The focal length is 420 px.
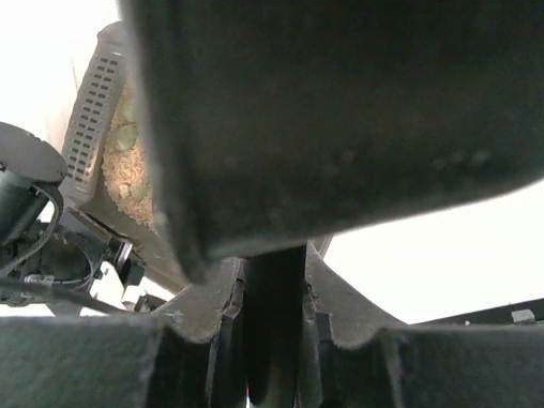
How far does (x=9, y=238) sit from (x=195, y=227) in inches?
9.83

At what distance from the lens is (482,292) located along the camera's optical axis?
343 millimetres

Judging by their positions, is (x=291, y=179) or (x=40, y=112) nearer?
(x=291, y=179)

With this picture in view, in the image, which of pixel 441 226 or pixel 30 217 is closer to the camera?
pixel 30 217

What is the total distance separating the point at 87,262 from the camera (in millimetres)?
324

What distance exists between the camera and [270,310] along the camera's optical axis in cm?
9.5

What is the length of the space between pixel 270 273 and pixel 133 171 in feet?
1.409

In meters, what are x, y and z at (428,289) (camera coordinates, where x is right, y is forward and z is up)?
(0.136, 0.362, -0.074)

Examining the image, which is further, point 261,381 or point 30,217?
point 30,217

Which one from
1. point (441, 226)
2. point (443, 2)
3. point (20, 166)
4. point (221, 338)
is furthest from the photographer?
point (441, 226)

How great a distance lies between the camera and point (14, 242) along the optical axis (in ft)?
0.922

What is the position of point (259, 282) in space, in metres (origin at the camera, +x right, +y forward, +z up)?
(-0.003, 0.092, -0.017)

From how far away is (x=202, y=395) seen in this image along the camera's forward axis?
0.065 meters

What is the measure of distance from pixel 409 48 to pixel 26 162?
10.03 inches

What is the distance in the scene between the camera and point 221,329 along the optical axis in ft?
0.268

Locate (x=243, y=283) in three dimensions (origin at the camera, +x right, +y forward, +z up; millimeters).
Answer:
(-7, 102, -19)

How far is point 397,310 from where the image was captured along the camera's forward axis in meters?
0.373

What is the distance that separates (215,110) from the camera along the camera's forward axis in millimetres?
56

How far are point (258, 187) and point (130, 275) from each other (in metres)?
0.289

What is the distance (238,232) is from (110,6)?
0.618 metres

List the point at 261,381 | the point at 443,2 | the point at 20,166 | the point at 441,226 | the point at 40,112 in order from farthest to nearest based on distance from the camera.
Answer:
the point at 40,112 > the point at 441,226 > the point at 20,166 > the point at 261,381 > the point at 443,2

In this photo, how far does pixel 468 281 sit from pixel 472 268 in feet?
0.037

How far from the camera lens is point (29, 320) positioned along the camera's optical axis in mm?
34
